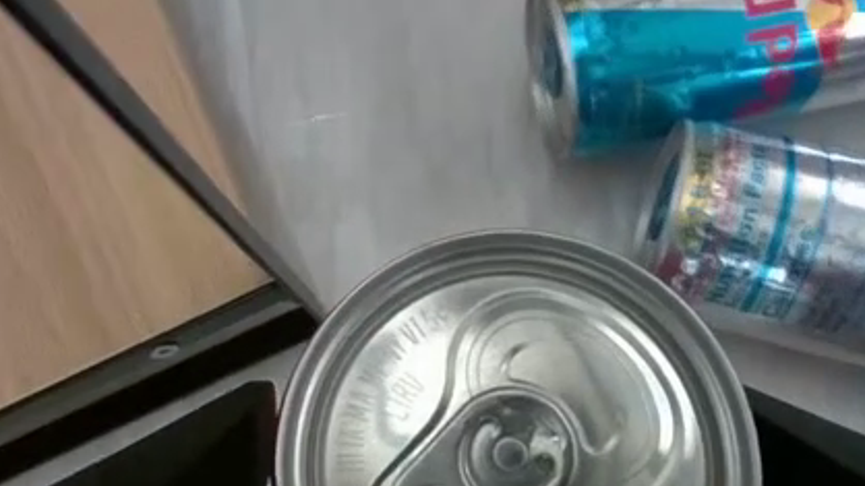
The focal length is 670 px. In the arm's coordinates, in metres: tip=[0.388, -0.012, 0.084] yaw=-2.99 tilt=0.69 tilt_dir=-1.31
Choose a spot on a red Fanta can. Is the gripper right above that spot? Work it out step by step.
Red Fanta can: pixel (514, 462)
Spot straight below the gripper: (481, 409)
Gap right in the image: about 0.004 m
Gap up in the image: about -0.012 m
Image right, in the arm's axes = (cos(yaw), sin(yaw)) = (cos(-2.99), sin(-2.99)) = (-0.989, -0.151)
Image up, in the arm's axes = (-sin(yaw), cos(yaw)) = (0.151, -0.989)
Move = gap right * image right + gap up * image up = 0.004 * (-0.989, -0.151) + (-0.012) * (0.151, -0.989) = (-0.006, 0.011) m
Goal = tip + move = (0.388, -0.012) + (-0.006, 0.011) = (0.382, -0.001) m
Distance to move = sqrt((-0.006)^2 + 0.011^2) = 0.013 m
Lined up (within 0.02 m)? 0.013 < 0.02, so yes
